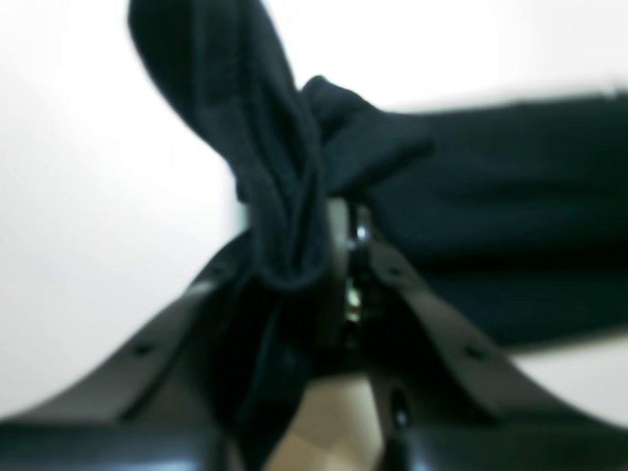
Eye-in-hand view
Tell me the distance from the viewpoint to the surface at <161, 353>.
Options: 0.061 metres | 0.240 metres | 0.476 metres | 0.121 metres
0.061 metres
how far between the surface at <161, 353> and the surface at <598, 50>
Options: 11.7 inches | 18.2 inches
11.7 inches
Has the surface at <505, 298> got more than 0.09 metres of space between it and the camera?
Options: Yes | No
Yes
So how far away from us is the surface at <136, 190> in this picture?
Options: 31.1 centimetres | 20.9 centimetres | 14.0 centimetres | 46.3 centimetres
20.9 centimetres
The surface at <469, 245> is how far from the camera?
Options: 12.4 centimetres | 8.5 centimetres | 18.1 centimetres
18.1 centimetres
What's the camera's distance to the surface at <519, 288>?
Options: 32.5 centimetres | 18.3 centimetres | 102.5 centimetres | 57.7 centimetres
18.3 centimetres
